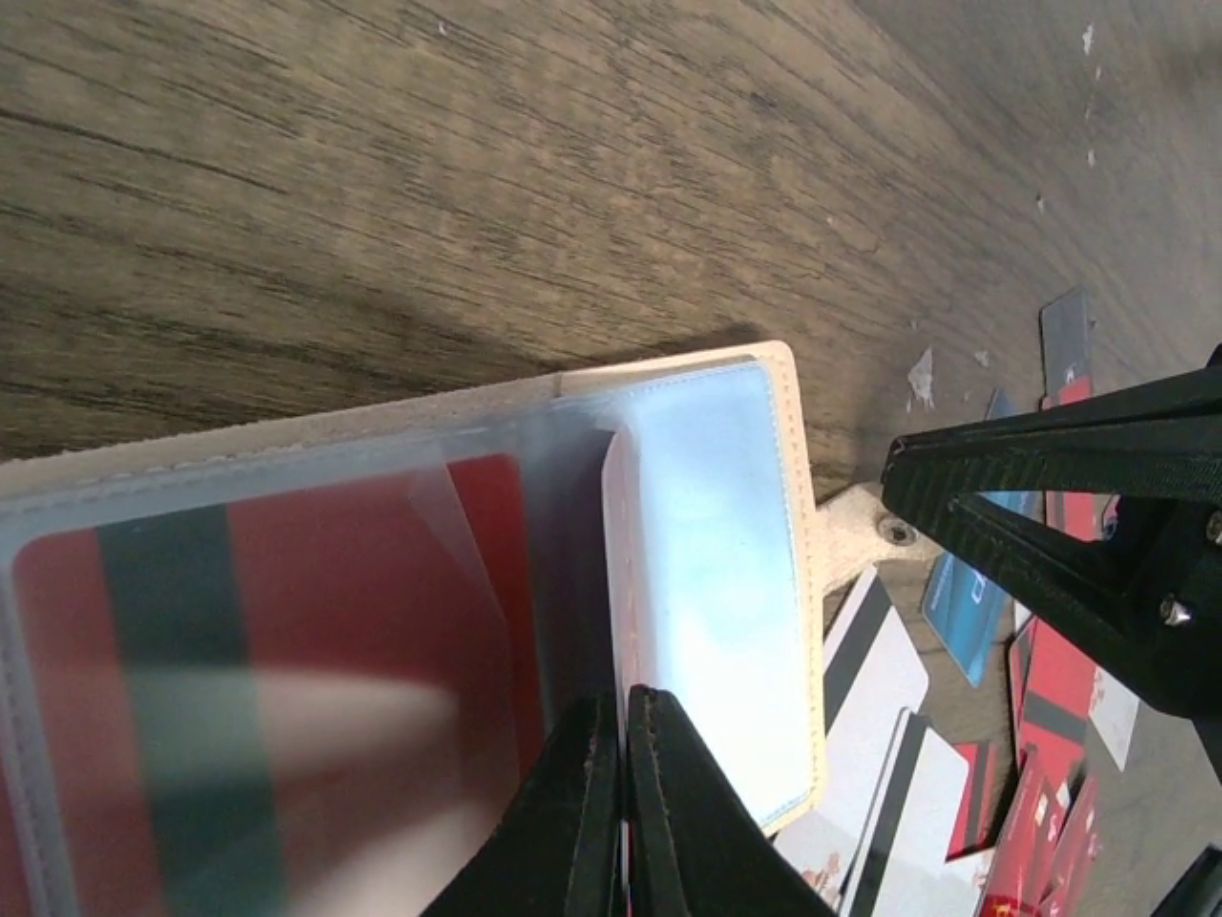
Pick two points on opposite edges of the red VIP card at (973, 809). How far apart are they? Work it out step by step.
Physical size: about 3.6 cm
Endpoints: (970, 850), (978, 742)
Size in pixels = sqrt((978 - 970)^2 + (850 - 742)^2) = 108 px
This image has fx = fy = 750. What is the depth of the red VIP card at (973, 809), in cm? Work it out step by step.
Distance from the camera = focal length * physical size / size in pixels = 750 * 3.6 / 108 = 25.0 cm
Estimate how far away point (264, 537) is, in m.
0.091
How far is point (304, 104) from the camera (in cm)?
9.3
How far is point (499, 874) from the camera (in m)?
0.055
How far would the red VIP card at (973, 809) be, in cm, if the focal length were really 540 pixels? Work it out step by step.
Distance from the camera = focal length * physical size / size in pixels = 540 * 3.6 / 108 = 18.0 cm
